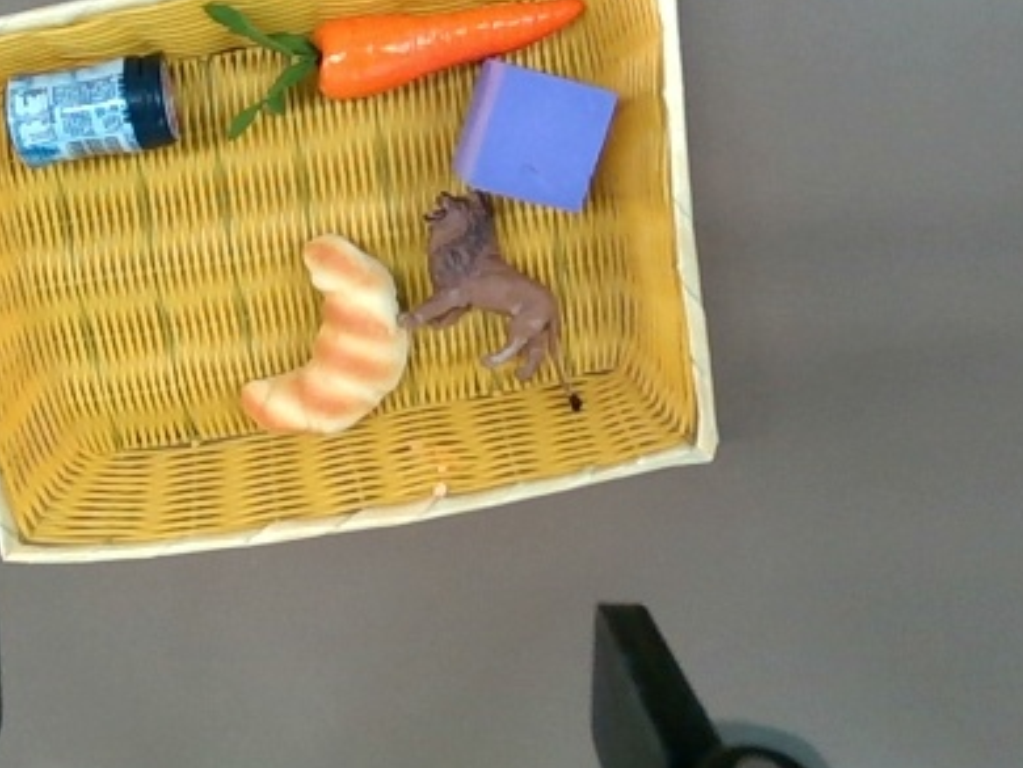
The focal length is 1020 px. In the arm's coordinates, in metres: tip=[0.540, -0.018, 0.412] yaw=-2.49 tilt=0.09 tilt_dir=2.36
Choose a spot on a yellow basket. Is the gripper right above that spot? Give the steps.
Yellow basket: pixel (119, 292)
Spot straight below the gripper: (337, 216)
Gap right in the picture ≈ -0.124 m
Gap up in the picture ≈ -0.042 m
Picture right, in the arm's axes = (cos(yaw), sin(yaw)) = (cos(-2.49), sin(-2.49)) = (-0.795, -0.606)
Picture up, in the arm's axes = (-sin(yaw), cos(yaw)) = (0.606, -0.795)
Move = gap right × picture right + gap up × picture up = -0.124 × (-0.795, -0.606) + (-0.042) × (0.606, -0.795) = (0.073, 0.109) m
New position = tip + move = (0.540, -0.018) + (0.073, 0.109) = (0.613, 0.091) m
Distance to move = √(0.073² + 0.109²) = 0.131 m
Lined up (within 0.02 m)? 0.131 ≥ 0.02, so no
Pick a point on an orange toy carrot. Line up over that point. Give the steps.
Orange toy carrot: pixel (363, 56)
Spot straight below the gripper: (337, 216)
Gap right in the picture ≈ 0.015 m
Gap up in the picture ≈ 0.088 m
Picture right, in the arm's axes = (cos(yaw), sin(yaw)) = (cos(-2.49), sin(-2.49)) = (-0.795, -0.606)
Picture up, in the arm's axes = (-sin(yaw), cos(yaw)) = (0.606, -0.795)
Move = gap right × picture right + gap up × picture up = 0.015 × (-0.795, -0.606) + 0.088 × (0.606, -0.795) = (0.041, -0.079) m
New position = tip + move = (0.540, -0.018) + (0.041, -0.079) = (0.581, -0.097) m
Distance to move = √(0.041² + (-0.079)²) = 0.089 m
Lined up before the move (within 0.02 m)? 0.089 ≥ 0.02, so no
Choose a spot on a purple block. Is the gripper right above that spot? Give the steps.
Purple block: pixel (533, 134)
Spot straight below the gripper: (337, 216)
Gap right in the picture ≈ 0.097 m
Gap up in the picture ≈ 0.049 m
Picture right, in the arm's axes = (cos(yaw), sin(yaw)) = (cos(-2.49), sin(-2.49)) = (-0.795, -0.606)
Picture up, in the arm's axes = (-sin(yaw), cos(yaw)) = (0.606, -0.795)
Move = gap right × picture right + gap up × picture up = 0.097 × (-0.795, -0.606) + 0.049 × (0.606, -0.795) = (-0.047, -0.098) m
New position = tip + move = (0.540, -0.018) + (-0.047, -0.098) = (0.493, -0.116) m
Distance to move = √((-0.047)² + (-0.098)²) = 0.109 m
Lined up (within 0.02 m)? 0.109 ≥ 0.02, so no
